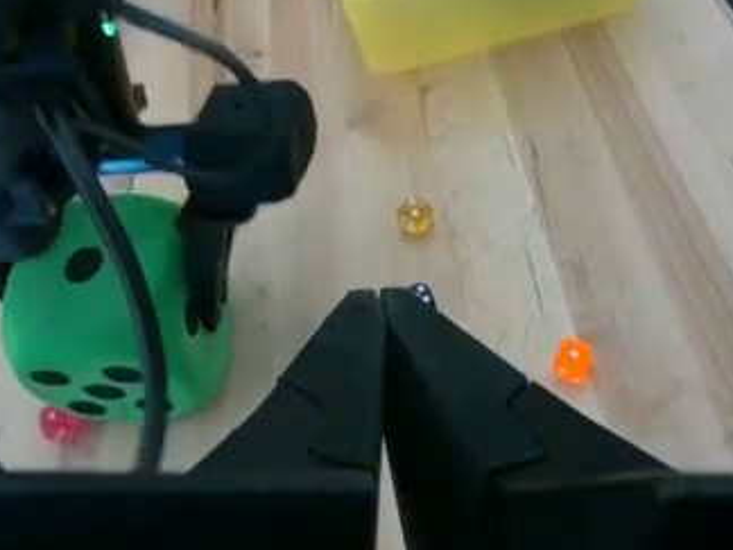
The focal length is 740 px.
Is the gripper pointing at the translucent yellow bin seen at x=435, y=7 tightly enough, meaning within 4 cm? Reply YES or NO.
NO
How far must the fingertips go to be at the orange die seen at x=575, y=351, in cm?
22.7
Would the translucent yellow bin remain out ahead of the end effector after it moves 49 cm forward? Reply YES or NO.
NO
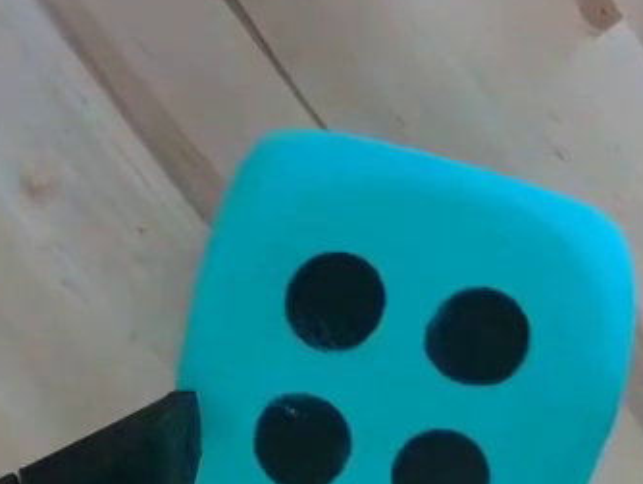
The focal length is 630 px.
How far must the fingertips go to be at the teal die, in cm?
1.3
